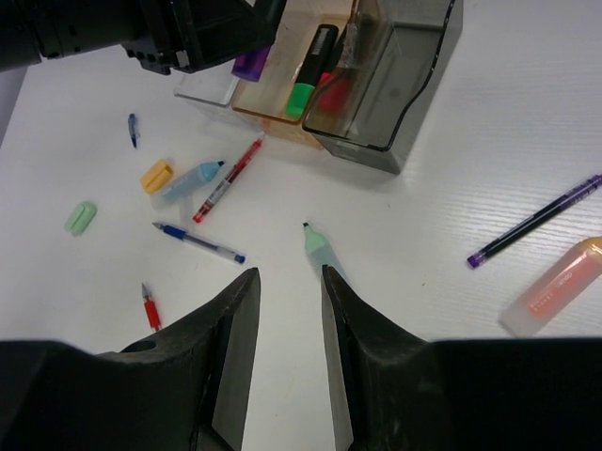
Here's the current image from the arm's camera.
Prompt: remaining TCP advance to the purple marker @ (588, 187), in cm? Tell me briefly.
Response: Around 11.3 cm to go.

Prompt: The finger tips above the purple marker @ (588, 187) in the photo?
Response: No.

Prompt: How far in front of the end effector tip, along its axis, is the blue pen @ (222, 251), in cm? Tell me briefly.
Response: 15.1 cm forward.

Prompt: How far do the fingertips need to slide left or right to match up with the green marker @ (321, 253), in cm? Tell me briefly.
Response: 2.2 cm to the right, approximately.

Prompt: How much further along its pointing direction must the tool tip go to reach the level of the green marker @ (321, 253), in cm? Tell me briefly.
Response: The green marker @ (321, 253): 11.7 cm.

